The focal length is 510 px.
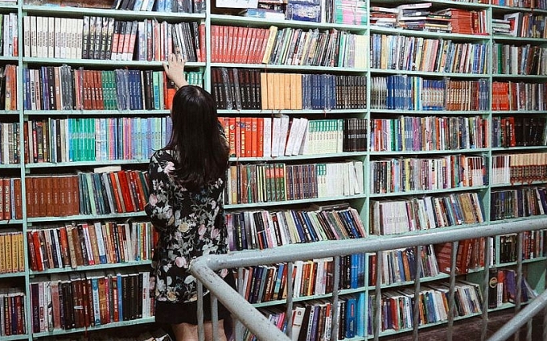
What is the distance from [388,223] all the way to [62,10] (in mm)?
2374

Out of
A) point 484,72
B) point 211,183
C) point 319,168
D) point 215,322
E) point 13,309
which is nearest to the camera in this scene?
point 215,322

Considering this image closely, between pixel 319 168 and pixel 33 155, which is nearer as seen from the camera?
pixel 33 155

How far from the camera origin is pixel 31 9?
245 cm

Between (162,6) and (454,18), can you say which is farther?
(454,18)

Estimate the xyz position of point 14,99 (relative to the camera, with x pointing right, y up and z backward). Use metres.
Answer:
(-1.28, 0.35, -2.44)

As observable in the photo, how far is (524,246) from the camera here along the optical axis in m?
3.97

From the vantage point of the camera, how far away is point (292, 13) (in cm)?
306

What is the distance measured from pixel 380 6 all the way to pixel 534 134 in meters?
1.59

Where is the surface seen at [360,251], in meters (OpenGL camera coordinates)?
(0.26, -0.25, -1.58)

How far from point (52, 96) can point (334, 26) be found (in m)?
1.72

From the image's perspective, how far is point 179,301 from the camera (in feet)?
6.67

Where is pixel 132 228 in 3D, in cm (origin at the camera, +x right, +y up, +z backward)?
(-76, -31, -272)

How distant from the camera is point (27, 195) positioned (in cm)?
250

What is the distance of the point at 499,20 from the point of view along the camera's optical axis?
387 centimetres

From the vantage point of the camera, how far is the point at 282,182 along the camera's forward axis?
3090 mm

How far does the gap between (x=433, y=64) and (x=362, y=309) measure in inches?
68.3

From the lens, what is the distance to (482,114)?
382cm

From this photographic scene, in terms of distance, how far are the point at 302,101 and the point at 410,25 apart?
1.01m

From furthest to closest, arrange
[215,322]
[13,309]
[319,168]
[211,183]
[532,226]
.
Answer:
1. [319,168]
2. [13,309]
3. [211,183]
4. [532,226]
5. [215,322]

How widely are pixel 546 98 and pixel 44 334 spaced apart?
388 centimetres

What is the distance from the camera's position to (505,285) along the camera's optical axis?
393cm

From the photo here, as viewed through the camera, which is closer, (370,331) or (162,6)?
(162,6)
